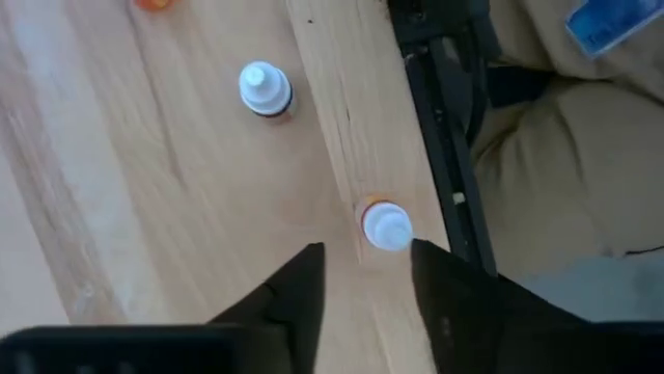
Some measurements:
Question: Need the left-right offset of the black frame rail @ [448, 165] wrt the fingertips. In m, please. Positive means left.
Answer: -0.045

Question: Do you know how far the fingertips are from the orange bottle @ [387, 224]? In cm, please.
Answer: 1.4

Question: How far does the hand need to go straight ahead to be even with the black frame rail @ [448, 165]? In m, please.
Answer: 0.060

